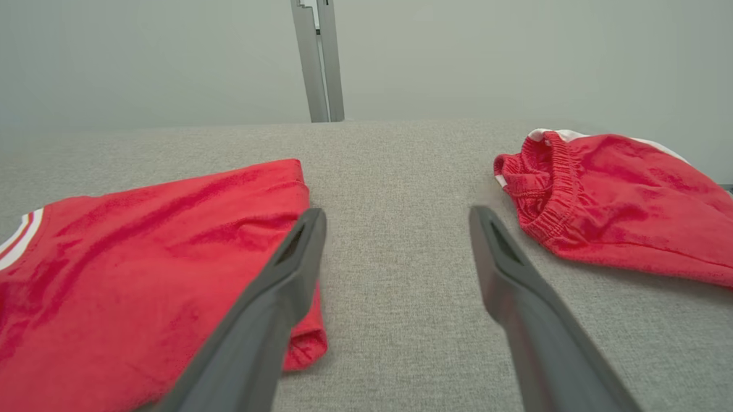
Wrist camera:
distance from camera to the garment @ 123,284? approx. 219 mm
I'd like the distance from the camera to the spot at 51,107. approx. 804 mm
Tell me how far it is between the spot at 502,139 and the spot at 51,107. approx. 964 mm
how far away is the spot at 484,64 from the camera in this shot approx. 691 mm
